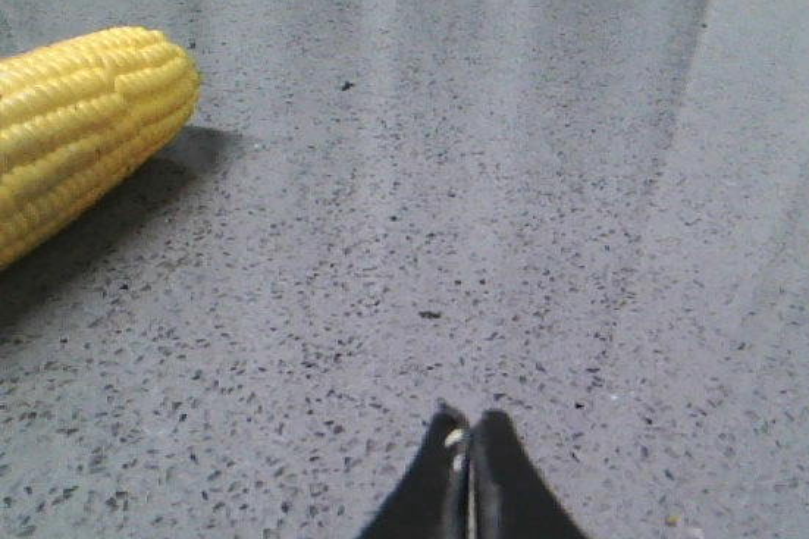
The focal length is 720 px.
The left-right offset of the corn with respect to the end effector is one hundred eight millimetres left.
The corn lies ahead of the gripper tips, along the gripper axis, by one hundred three millimetres.
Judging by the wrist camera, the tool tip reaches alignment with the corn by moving up.
